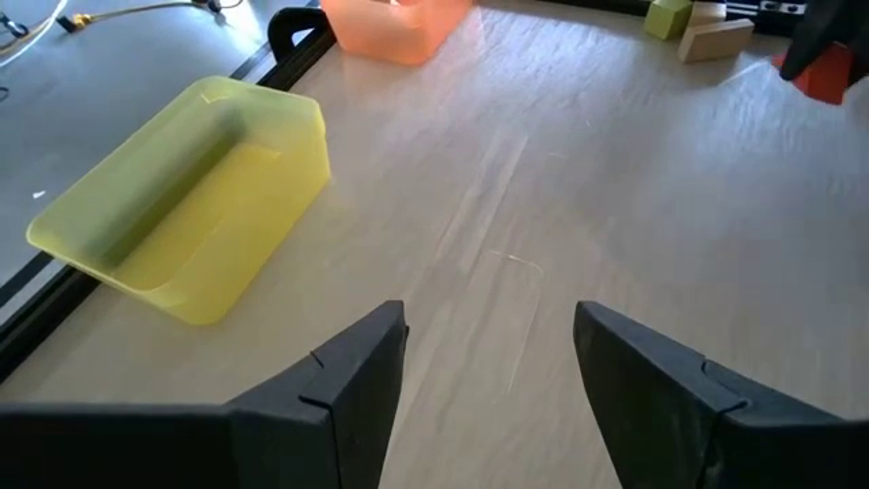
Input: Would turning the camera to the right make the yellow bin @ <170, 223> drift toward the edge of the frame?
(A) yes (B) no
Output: (A) yes
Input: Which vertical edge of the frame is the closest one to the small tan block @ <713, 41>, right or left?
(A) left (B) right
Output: (B) right
